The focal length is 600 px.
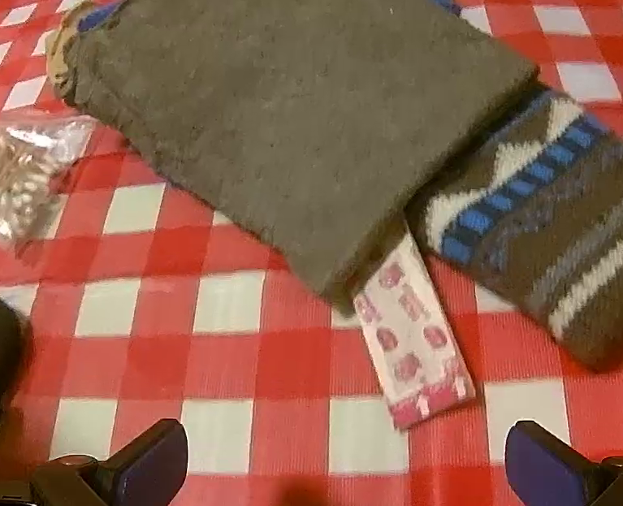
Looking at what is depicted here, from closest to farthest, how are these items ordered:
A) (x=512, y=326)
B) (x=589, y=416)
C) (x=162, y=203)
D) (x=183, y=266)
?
(x=589, y=416) < (x=512, y=326) < (x=183, y=266) < (x=162, y=203)

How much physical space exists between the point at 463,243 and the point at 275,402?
0.278 feet

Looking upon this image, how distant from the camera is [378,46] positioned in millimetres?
246

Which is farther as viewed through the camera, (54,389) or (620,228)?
(54,389)

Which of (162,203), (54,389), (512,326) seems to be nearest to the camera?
(512,326)

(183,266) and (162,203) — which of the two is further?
(162,203)

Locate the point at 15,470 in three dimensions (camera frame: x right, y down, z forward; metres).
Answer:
(-0.117, 0.083, 0.207)

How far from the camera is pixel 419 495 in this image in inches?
6.97

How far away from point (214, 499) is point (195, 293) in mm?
83

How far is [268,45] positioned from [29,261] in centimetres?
14.8

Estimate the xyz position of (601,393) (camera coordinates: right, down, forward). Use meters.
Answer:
(0.095, 0.046, 0.181)

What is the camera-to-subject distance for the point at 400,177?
0.215 metres

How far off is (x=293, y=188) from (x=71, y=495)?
0.167 meters

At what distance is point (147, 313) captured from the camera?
0.238 m

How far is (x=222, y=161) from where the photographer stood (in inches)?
9.91

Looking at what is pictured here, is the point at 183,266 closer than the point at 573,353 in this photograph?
No

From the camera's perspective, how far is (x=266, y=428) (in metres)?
0.201

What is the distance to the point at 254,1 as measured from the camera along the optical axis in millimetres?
265

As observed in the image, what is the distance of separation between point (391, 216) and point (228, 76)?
0.338ft

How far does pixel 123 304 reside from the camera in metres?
0.243

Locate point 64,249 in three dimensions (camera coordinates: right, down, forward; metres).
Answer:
(-0.114, -0.002, 0.266)

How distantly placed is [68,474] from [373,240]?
5.64 inches

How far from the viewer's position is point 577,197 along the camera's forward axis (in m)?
0.203
